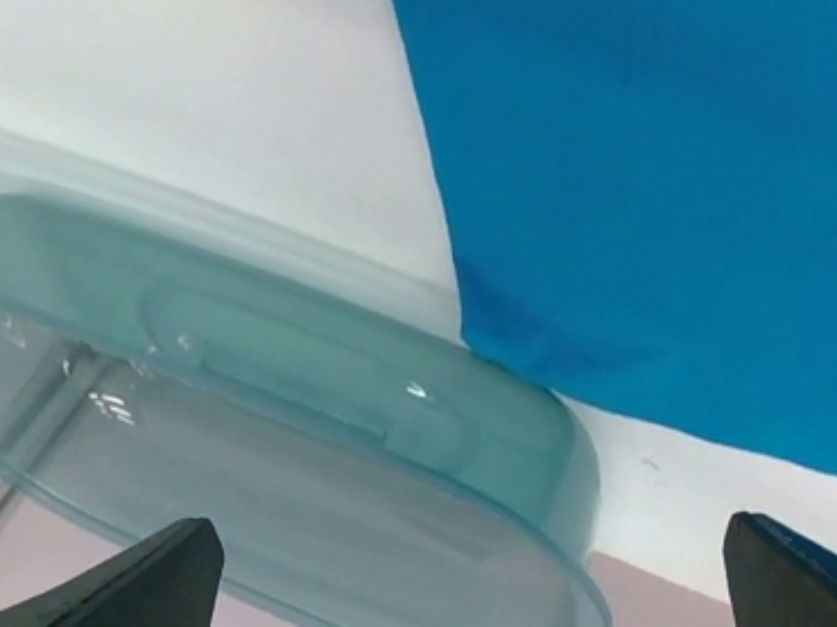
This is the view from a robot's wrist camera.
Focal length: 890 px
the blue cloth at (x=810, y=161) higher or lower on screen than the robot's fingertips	higher
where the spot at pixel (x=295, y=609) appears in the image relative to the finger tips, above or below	below
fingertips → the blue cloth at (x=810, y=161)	13.8 cm
